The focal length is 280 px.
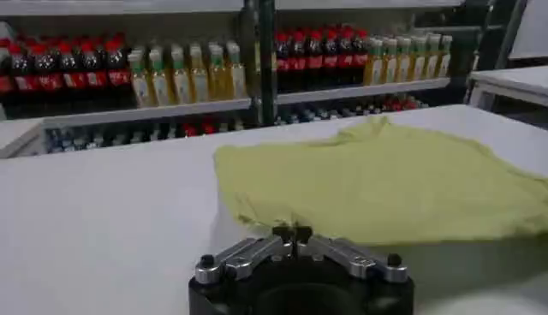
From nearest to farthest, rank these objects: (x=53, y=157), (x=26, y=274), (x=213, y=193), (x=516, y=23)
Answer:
(x=26, y=274), (x=213, y=193), (x=53, y=157), (x=516, y=23)

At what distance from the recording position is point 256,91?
1.085 metres

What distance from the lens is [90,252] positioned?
333 mm

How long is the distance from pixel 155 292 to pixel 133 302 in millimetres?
21

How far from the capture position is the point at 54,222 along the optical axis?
0.382 metres

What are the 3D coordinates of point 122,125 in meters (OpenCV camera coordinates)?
(-0.690, -0.161, 1.269)

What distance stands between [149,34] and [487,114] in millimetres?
1302

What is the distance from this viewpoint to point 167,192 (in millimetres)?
446

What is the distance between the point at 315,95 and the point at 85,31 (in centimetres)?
100.4

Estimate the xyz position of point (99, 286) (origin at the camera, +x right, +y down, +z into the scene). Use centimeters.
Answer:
(-18.2, 13.0, 29.2)

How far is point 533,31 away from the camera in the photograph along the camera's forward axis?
2.127 metres

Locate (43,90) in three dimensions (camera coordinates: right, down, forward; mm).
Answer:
(-797, -244, 964)

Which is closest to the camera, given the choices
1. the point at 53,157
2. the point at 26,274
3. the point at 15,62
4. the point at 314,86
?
the point at 26,274

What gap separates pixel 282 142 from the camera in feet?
1.983

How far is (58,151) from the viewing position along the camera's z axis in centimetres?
107.8

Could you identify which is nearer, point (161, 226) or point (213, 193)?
point (161, 226)

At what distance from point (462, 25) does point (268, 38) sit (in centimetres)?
95.0

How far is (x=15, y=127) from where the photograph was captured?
727 mm

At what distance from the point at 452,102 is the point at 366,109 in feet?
1.402

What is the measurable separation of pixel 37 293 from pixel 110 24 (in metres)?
1.232

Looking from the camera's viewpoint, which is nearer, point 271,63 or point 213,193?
point 213,193

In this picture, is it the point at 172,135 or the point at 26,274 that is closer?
the point at 26,274

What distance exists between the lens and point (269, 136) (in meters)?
0.636
